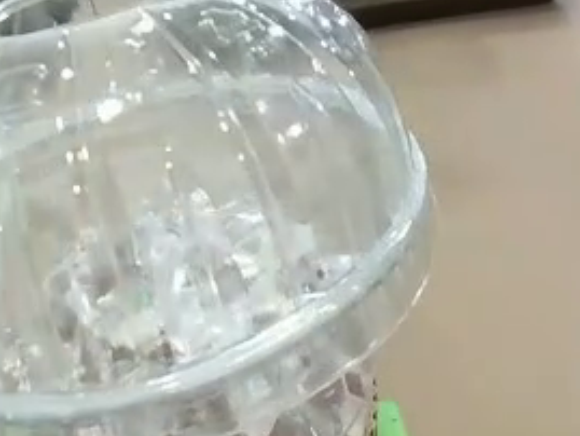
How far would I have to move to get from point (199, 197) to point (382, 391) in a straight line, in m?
0.271m
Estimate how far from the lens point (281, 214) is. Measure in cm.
9.3cm
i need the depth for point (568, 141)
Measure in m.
0.491m
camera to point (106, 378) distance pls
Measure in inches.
3.3in
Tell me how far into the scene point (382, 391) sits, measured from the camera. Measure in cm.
34.5cm
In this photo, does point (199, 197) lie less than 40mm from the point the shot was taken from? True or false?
False
